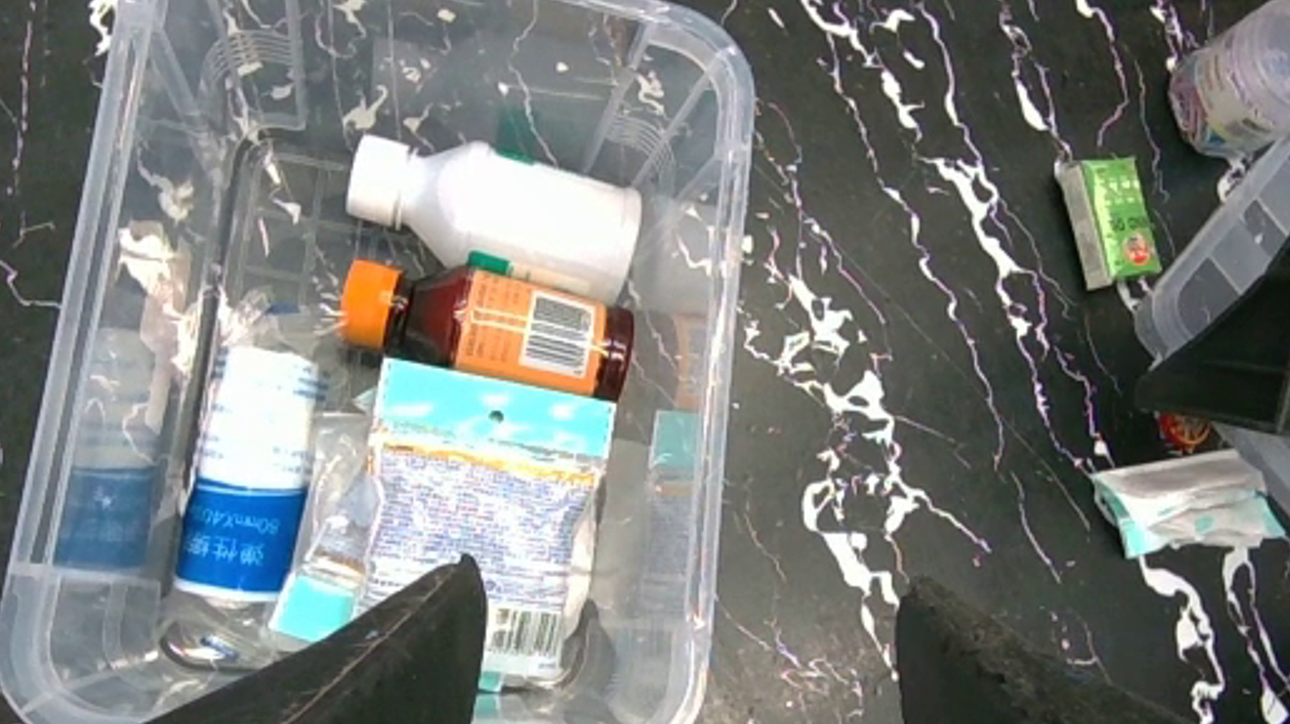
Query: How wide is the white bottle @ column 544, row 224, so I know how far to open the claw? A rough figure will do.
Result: roughly 4 centimeters
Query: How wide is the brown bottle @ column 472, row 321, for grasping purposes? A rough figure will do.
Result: roughly 3 centimeters
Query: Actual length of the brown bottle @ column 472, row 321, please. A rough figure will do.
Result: roughly 10 centimeters
